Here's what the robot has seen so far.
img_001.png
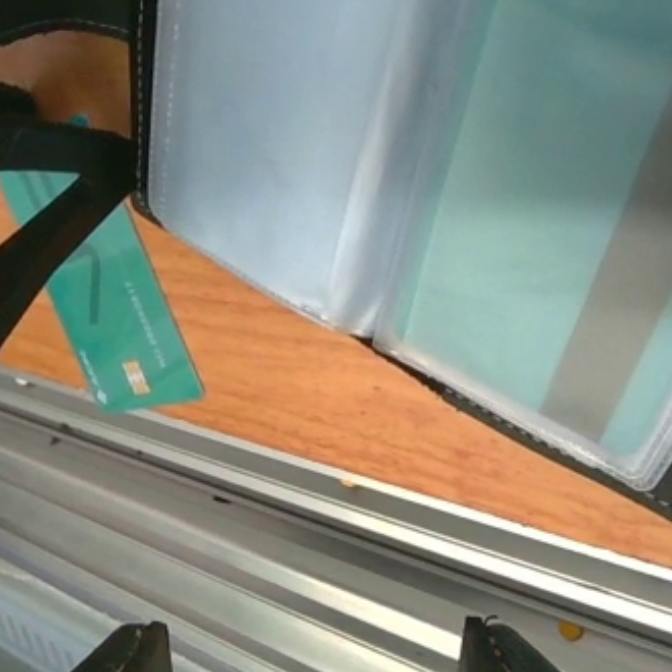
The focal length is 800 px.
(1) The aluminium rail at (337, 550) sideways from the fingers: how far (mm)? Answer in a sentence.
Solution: Compared with the fingertips, the aluminium rail at (337, 550) sits off to the side by 6 millimetres right.
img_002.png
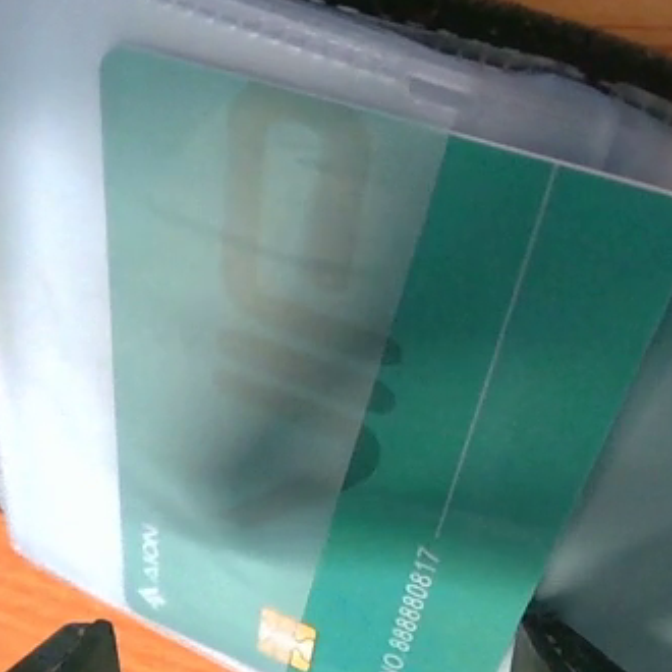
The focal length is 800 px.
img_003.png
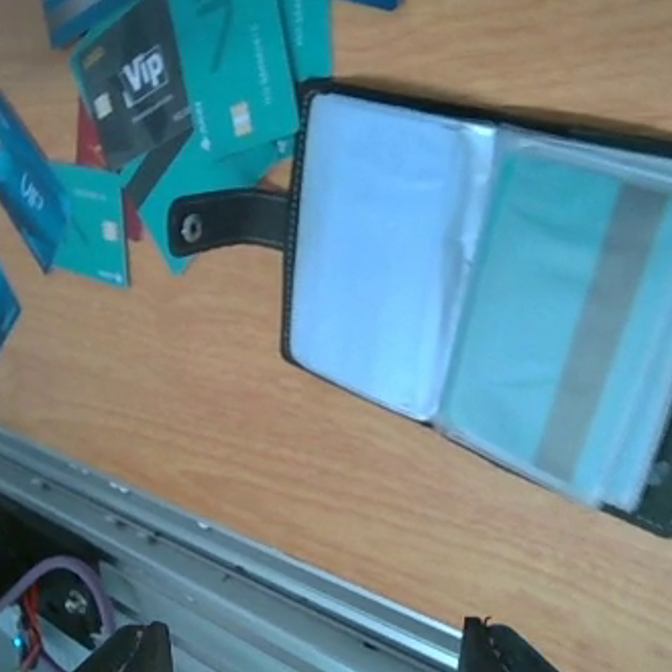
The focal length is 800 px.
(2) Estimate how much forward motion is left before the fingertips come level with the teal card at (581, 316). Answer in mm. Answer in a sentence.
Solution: Along the gripper's pointing direction, the teal card at (581, 316) lies ahead of the fingertips by 132 millimetres.
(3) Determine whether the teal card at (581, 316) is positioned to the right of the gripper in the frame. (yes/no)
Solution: Yes
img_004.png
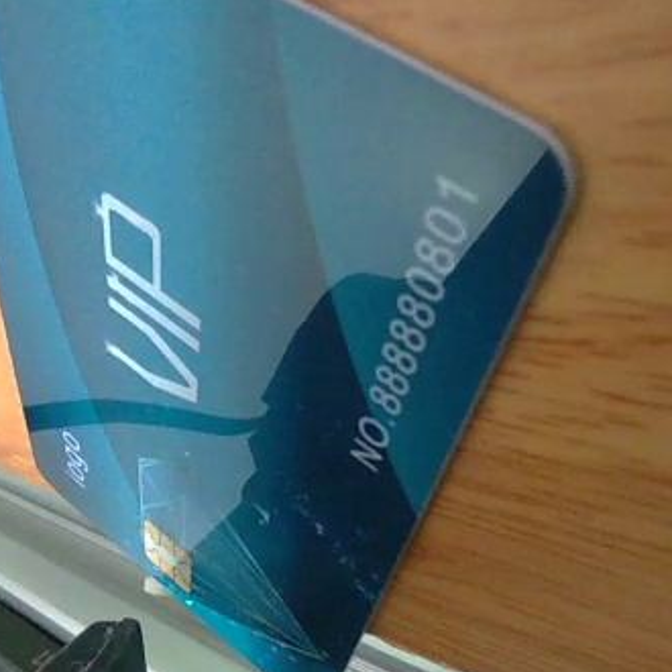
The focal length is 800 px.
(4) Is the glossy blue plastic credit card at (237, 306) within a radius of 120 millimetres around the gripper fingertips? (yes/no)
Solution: Yes
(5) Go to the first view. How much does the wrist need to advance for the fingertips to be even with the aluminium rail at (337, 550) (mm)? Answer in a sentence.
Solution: The gripper's remaining advance to be level with the aluminium rail at (337, 550) is 124 millimetres.
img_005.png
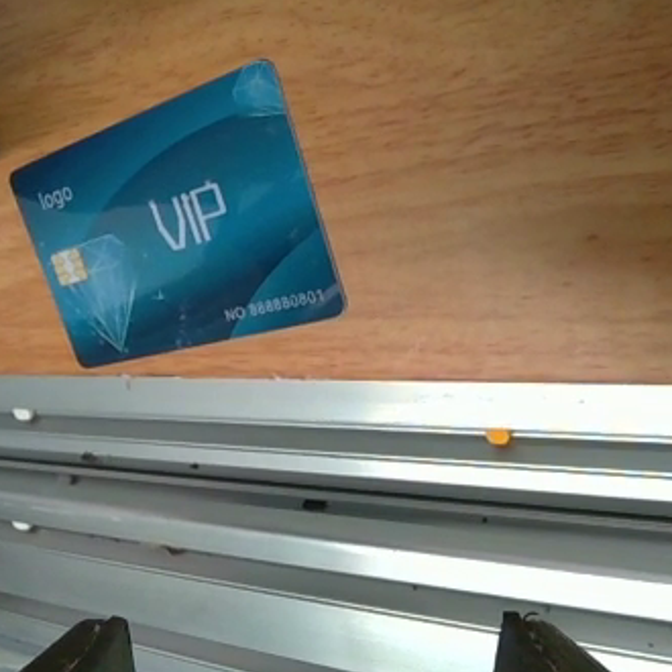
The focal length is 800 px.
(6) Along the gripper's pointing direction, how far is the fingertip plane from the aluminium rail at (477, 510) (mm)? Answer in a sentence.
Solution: The approach depth from the fingertips to the aluminium rail at (477, 510) is about 86 millimetres.
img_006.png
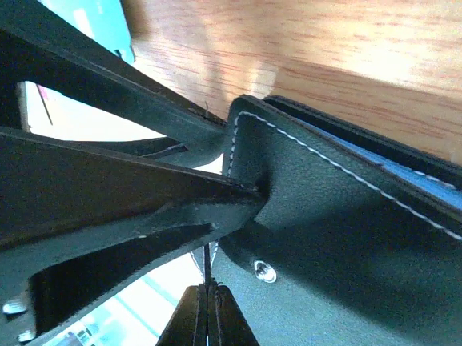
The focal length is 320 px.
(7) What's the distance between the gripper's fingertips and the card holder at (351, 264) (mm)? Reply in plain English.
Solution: Distance from the fingertips to the card holder at (351, 264): 43 millimetres.
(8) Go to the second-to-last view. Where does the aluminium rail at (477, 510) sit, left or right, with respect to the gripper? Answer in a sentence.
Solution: For alignment with the aluminium rail at (477, 510), the direction of travel is right.
